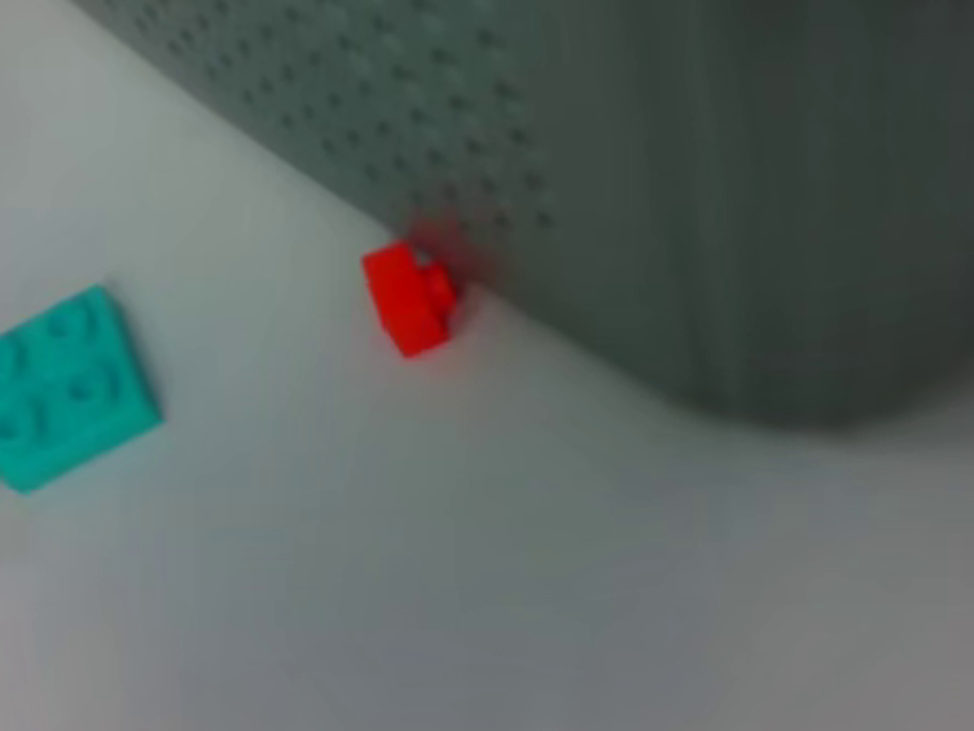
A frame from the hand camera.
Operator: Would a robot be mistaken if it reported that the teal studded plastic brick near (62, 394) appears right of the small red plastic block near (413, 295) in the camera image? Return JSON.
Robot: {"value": "yes"}
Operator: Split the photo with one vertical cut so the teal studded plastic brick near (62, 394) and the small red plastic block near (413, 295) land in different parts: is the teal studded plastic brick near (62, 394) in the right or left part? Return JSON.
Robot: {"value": "left"}
